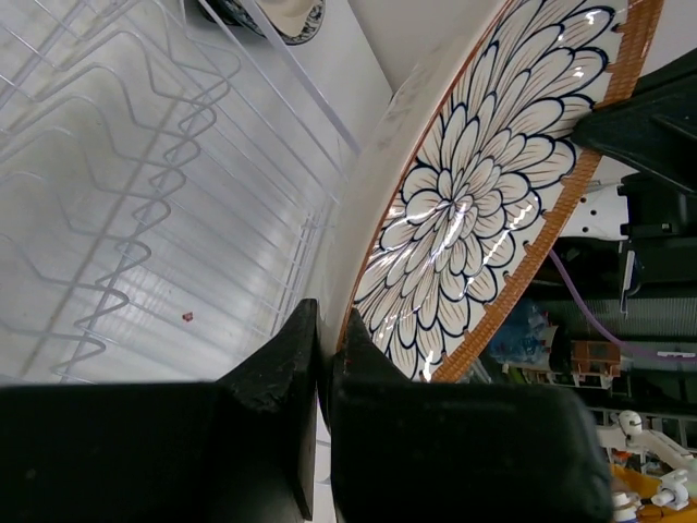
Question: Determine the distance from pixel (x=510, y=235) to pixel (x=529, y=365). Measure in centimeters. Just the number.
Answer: 427.9

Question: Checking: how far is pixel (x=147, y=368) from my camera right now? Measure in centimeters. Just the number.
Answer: 34.9

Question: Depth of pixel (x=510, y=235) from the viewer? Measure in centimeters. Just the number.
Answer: 24.2

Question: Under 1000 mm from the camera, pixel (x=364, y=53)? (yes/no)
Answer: Yes.

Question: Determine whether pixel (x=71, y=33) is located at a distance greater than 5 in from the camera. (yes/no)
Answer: Yes.

